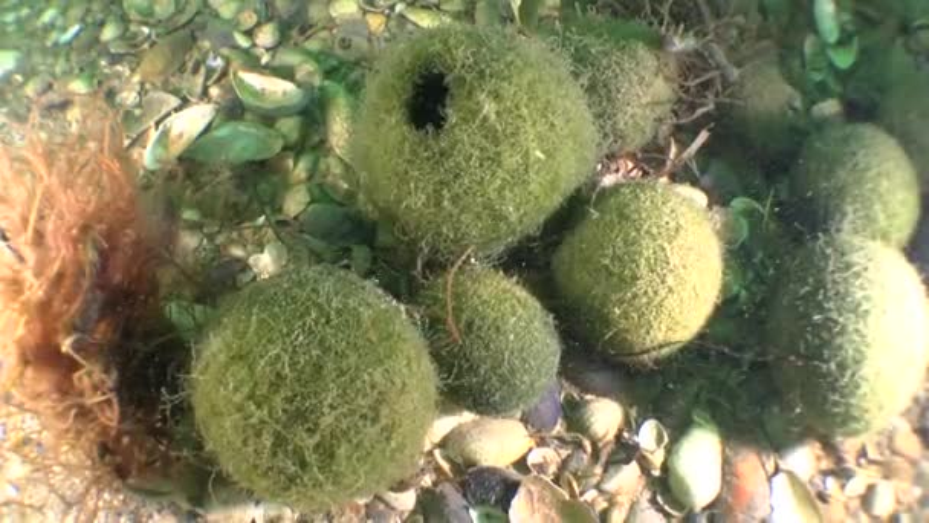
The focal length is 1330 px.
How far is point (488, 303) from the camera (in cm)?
43.3
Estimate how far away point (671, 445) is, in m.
0.487
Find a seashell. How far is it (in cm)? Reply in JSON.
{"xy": [236, 144], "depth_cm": 48.1}
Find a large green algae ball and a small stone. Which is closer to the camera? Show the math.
Large green algae ball: pixel (313, 389), depth ≈ 38.0 cm
Small stone: pixel (491, 487), depth ≈ 46.3 cm
Depths: 38.0 < 46.3
Answer: large green algae ball
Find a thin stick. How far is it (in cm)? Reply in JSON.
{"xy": [449, 297], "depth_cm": 43.0}
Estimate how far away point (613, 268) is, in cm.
44.6
